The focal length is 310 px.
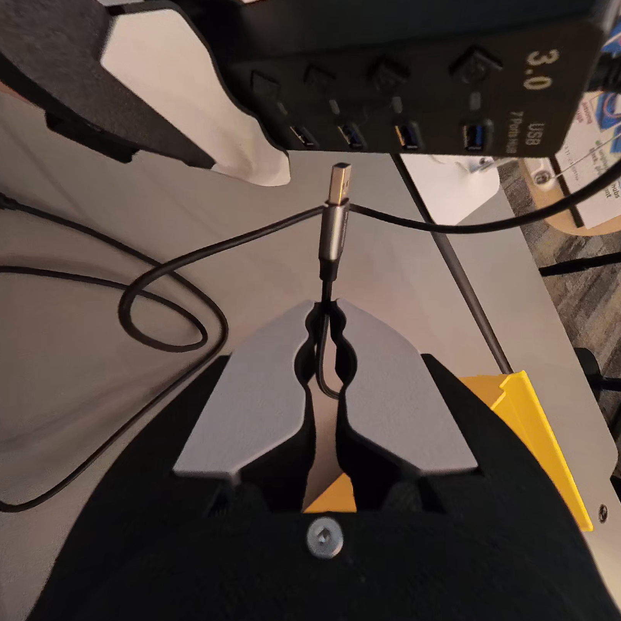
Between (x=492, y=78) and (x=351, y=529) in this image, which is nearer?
(x=351, y=529)

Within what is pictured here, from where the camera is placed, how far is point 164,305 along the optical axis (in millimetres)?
265

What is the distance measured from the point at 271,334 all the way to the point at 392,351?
0.041m

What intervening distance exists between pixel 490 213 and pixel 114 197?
18.27 inches

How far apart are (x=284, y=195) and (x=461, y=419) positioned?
0.953 feet

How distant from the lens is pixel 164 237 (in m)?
0.271

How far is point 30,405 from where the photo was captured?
22.6cm

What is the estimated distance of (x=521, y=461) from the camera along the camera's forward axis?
0.061m

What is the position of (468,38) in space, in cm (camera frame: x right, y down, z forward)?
(3.5, -6.0, 6.9)

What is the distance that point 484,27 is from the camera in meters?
0.067

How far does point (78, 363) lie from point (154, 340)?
5.3 cm

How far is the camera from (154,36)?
8.9cm

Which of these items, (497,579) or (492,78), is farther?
(492,78)

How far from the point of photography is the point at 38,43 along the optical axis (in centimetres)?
7.3

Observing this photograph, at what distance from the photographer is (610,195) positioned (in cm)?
25.2

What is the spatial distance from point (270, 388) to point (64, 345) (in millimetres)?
227

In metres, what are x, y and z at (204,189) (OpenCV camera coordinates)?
(-0.093, -0.106, 0.289)

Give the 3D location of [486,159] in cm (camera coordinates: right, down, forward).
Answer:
(23.9, -20.2, 41.2)

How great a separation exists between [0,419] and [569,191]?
1.559 ft

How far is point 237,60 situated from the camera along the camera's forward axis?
0.339ft
